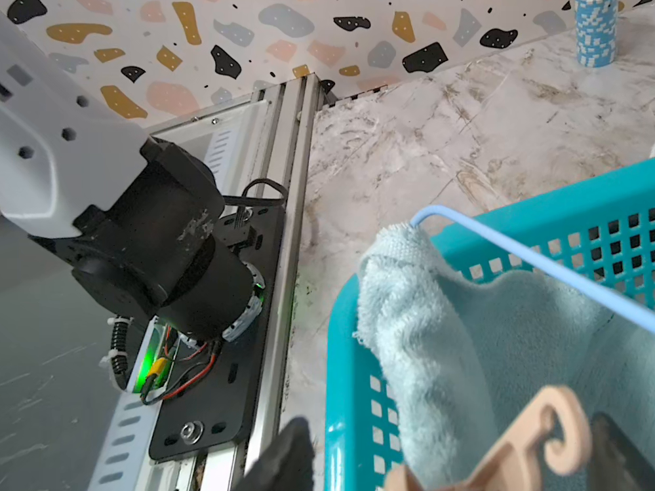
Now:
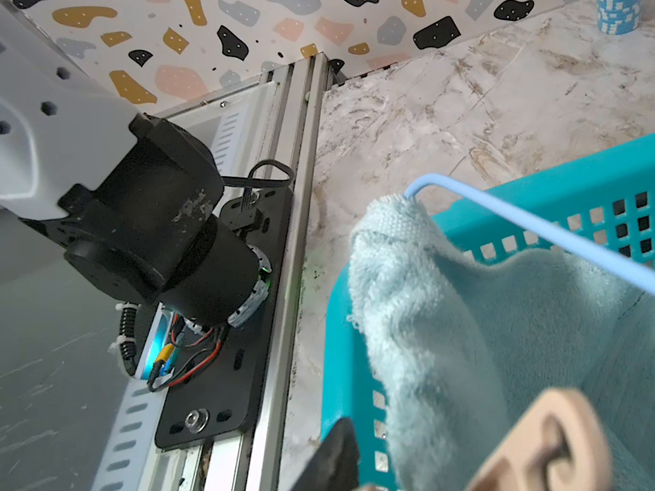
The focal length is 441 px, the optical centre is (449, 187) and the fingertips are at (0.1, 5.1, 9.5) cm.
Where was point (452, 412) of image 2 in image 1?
[454, 414]
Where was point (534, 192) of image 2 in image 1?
[519, 219]
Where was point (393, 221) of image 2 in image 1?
[401, 246]
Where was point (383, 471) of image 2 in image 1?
[381, 473]
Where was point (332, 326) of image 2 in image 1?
[334, 341]
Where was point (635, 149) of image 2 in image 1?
[607, 182]
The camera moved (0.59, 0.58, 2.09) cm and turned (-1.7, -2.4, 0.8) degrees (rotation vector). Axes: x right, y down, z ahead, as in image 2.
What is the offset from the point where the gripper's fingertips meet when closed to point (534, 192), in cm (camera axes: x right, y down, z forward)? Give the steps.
In image 1: (519, 219)
Lens distortion: small, but non-square pixels can throw off triangulation
Depth by eye: about 20.0 cm
Right of the camera = (x - centre x) * depth / focal length = (534 - 449) * 20.0 / 441 = 3.9 cm
Down from the camera = (y - centre y) * depth / focal length = (192 - 187) * 20.0 / 441 = 0.2 cm
From the fingertips = (right, down, depth) - fingertips = (3.9, 0.2, 20.0) - (0.1, 5.1, 9.5) = (3.8, -4.9, 10.5) cm
Would the fingertips close on that exact spot? no
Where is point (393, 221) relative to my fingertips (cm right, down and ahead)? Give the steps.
In image 1: (401, 246)
Lens distortion: small
With the camera's turn undone = (401, 246) rotated by (1.7, 2.4, -0.8) degrees = (420, 233)
Shift in x = 420 - 393 = 27 px
Pixels from centre = 420 - 449 = -29 px
Depth = (focal length * move right - pixels from centre * move ahead) / shift = (441 * 0.59 - (-29) * 2.09) / 27 = (260.19 - (-60.61)) / 27 = 320.8 / 27 = 11.9 cm
Right of the camera = (x - centre x) * depth / focal length = (393 - 449) * 11.9 / 441 = -1.5 cm
Down from the camera = (y - centre y) * depth / focal length = (221 - 187) * 11.9 / 441 = 0.9 cm
From the fingertips = (right, down, depth) - fingertips = (-1.5, 0.9, 11.9) - (0.1, 5.1, 9.5) = (-1.6, -4.2, 2.4) cm
Would the fingertips close on that exact spot? no
